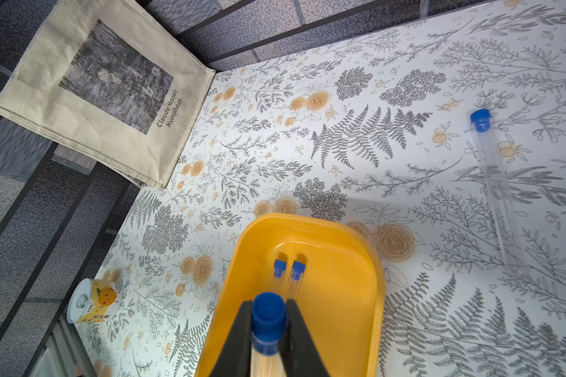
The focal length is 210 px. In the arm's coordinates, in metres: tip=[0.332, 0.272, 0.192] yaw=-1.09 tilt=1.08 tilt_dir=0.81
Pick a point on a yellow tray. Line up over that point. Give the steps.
Yellow tray: pixel (353, 279)
Where the gripper would land: (266, 312)
Error right in the image: about 0.009 m
Error up in the image: about 0.037 m
Image right, in the arm's axes = (cos(yaw), sin(yaw)) = (cos(-1.09), sin(-1.09)) = (0.462, -0.887)
Image up, in the arm's axes = (-sin(yaw), cos(yaw)) = (0.887, 0.462)
Move = error right * image right + error up * image up = 0.009 * (0.462, -0.887) + 0.037 * (0.887, 0.462) = (0.037, 0.009) m
New position = tip + move = (0.332, 0.272) + (0.037, 0.009) = (0.369, 0.281) m
Length of the move = sqrt(0.037^2 + 0.009^2) = 0.038 m
Already lined up (within 0.02 m)? 0.038 >= 0.02, so no
